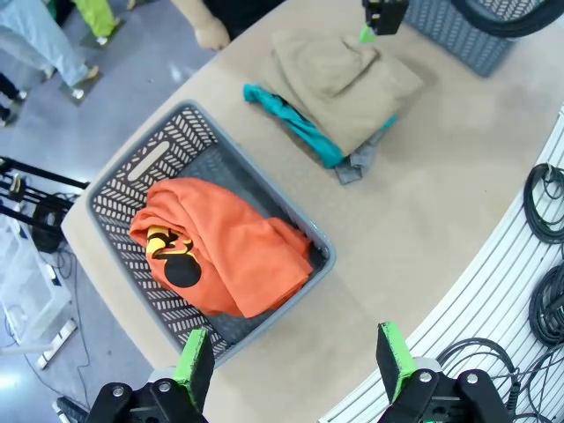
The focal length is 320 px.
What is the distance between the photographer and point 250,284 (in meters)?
0.393

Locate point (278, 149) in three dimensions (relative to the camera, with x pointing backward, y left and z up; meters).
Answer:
(-0.511, 0.014, 0.128)

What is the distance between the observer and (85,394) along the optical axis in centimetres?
138.6

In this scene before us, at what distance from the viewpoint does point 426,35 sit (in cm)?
50.8

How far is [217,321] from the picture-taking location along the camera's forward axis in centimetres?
47.7

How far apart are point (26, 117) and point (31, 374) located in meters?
1.884

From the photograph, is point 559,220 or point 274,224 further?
point 559,220

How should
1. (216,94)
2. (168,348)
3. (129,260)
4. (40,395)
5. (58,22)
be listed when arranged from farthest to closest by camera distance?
1. (58,22)
2. (40,395)
3. (216,94)
4. (168,348)
5. (129,260)

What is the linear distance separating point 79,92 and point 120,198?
1833 millimetres

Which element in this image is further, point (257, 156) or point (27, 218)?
point (27, 218)

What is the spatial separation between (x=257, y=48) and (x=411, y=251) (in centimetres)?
46.6

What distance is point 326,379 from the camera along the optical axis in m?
0.445

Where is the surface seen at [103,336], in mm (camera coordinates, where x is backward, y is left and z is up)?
(-1434, 975, -579)

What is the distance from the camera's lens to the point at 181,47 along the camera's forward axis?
163.2 centimetres

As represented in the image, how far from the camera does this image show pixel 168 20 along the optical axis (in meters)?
1.690

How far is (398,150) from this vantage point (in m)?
0.485

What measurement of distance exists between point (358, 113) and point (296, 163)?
131 mm

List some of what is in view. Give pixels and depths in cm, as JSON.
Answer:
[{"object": "basket", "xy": [133, 173], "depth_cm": 44.2}]
